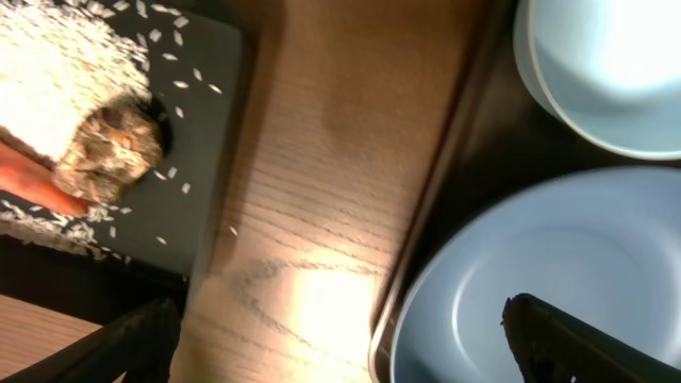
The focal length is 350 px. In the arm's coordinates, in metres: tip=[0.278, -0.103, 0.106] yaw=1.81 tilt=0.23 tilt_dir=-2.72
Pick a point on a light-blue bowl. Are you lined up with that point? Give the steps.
Light-blue bowl: pixel (597, 47)
Where the gripper would land: (349, 204)
Gap right in the image ≈ 0.126 m
Gap up in the image ≈ 0.089 m
Image right, in the arm's axes = (cos(yaw), sin(yaw)) = (cos(1.81), sin(1.81)) = (-0.237, 0.972)
Image up, in the arm's axes = (-sin(yaw), cos(yaw)) = (-0.972, -0.237)
Move = gap right × image right + gap up × image up = 0.126 × (-0.237, 0.972) + 0.089 × (-0.972, -0.237) = (-0.116, 0.101) m
New position = tip + move = (0.278, -0.103) + (-0.116, 0.101) = (0.162, -0.002) m
Distance to move = √((-0.116)² + 0.101²) = 0.154 m
Lined up (within 0.02 m)? 0.154 ≥ 0.02, so no
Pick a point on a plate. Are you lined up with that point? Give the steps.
Plate: pixel (576, 244)
Where the gripper would land: (349, 204)
Gap right in the image ≈ 0.132 m
Gap up in the image ≈ -0.019 m
Image right, in the arm's axes = (cos(yaw), sin(yaw)) = (cos(1.81), sin(1.81)) = (-0.237, 0.972)
Image up, in the arm's axes = (-sin(yaw), cos(yaw)) = (-0.972, -0.237)
Move = gap right × image right + gap up × image up = 0.132 × (-0.237, 0.972) + (-0.019) × (-0.972, -0.237) = (-0.013, 0.133) m
New position = tip + move = (0.278, -0.103) + (-0.013, 0.133) = (0.265, 0.030) m
Distance to move = √((-0.013)² + 0.133²) = 0.134 m
Lined up (within 0.02 m)? 0.134 ≥ 0.02, so no
